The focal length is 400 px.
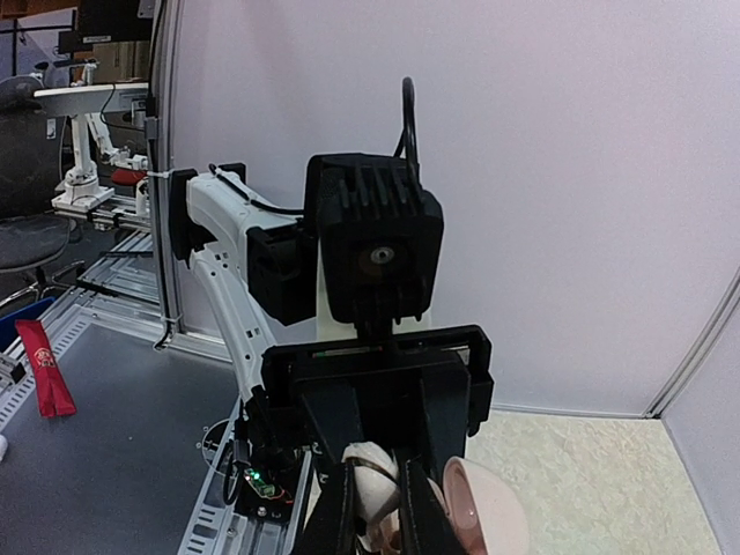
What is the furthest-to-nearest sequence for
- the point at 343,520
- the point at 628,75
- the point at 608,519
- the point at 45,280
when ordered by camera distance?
the point at 45,280 → the point at 608,519 → the point at 628,75 → the point at 343,520

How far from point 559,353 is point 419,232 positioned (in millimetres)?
633

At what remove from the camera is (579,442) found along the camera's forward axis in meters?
0.59

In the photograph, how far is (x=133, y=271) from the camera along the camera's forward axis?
0.78 meters

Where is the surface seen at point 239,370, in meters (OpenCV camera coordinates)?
(-0.148, 0.106, 0.418)

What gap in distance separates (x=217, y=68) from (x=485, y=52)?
34.1 cm

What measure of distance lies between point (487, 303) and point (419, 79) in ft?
1.13

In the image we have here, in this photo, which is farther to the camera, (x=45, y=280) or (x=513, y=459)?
(x=45, y=280)

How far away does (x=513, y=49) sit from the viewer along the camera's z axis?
1.340 feet

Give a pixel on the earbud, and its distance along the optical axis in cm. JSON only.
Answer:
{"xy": [376, 483], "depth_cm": 8.2}

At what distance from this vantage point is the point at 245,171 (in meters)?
0.47

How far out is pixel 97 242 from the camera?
170.9cm

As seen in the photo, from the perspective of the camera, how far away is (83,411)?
1.500 ft

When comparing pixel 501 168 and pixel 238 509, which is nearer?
pixel 238 509

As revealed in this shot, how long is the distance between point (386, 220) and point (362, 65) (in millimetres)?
411

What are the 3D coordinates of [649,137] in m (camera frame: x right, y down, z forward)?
(0.393, -0.197, 0.439)

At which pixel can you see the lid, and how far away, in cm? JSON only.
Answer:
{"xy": [488, 507], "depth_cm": 8.5}

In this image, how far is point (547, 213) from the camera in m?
0.51

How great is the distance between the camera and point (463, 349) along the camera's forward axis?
16.9 centimetres
